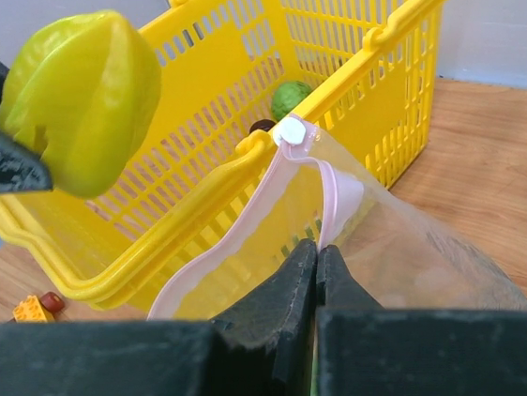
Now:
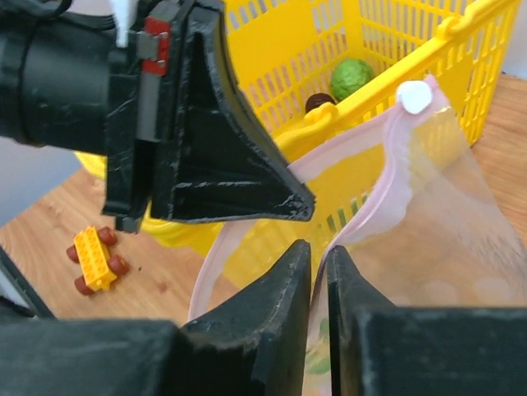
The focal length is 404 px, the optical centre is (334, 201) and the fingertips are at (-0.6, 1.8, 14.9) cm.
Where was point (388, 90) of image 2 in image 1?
[322, 108]
